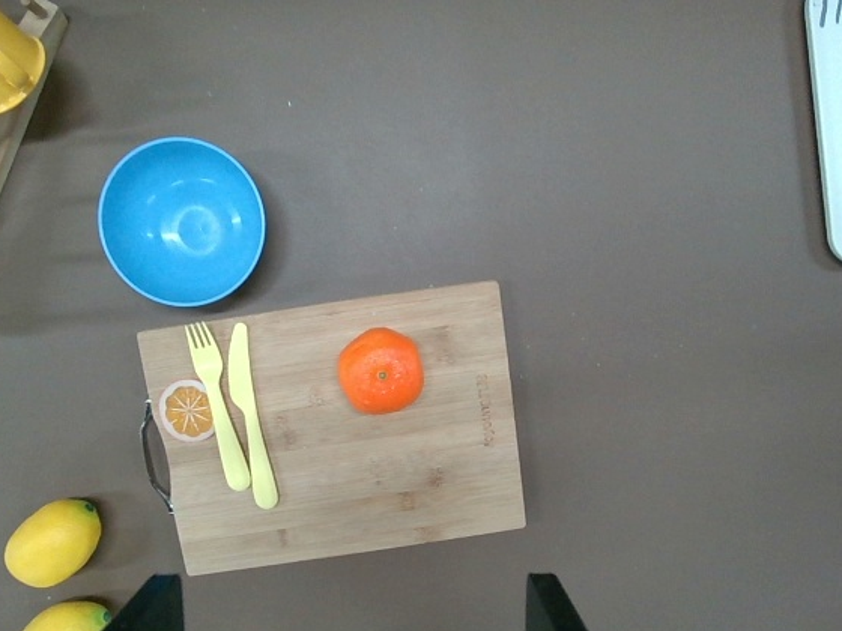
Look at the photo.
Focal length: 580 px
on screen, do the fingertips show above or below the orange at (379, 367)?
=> The fingertips appear below the orange at (379, 367) in the picture.
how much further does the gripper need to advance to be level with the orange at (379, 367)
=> 31cm from the fingertips.
